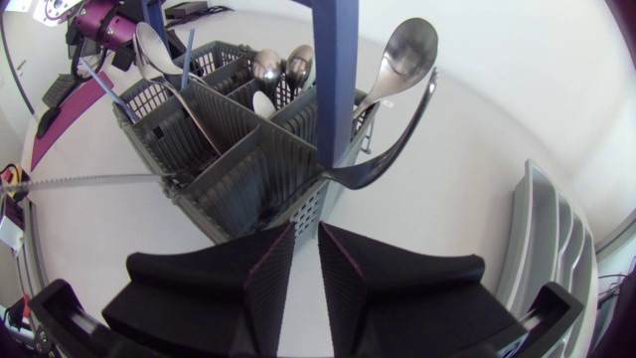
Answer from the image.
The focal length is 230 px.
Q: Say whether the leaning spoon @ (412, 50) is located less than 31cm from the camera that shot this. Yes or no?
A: Yes.
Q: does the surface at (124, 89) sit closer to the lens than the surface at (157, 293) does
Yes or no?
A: No.
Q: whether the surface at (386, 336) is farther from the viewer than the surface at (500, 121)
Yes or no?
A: No.
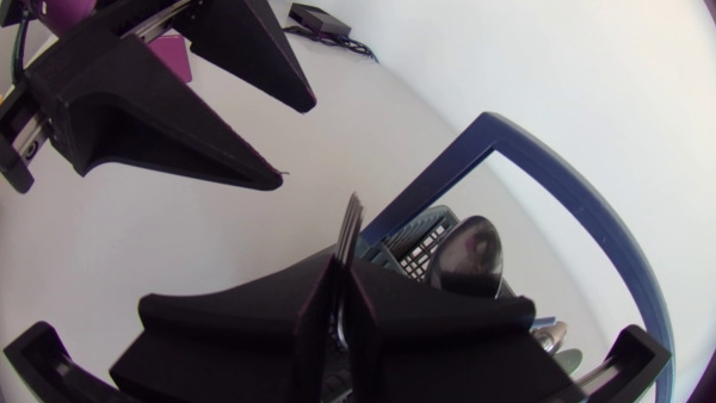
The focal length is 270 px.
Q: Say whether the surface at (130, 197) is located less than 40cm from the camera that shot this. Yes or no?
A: Yes.
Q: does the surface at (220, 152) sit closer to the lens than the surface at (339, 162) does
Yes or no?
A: Yes.
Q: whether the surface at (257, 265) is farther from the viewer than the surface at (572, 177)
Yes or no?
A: Yes.
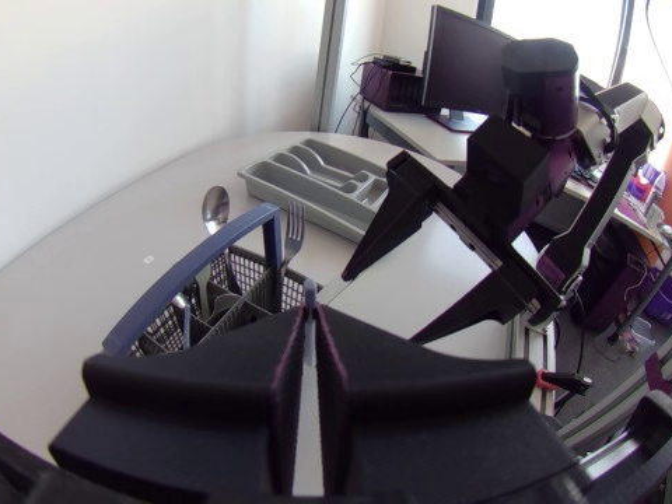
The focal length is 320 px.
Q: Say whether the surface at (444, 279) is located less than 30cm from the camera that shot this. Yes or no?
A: No.
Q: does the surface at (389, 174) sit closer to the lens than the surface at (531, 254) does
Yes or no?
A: Yes.
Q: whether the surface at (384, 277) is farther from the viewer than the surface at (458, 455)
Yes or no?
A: Yes.
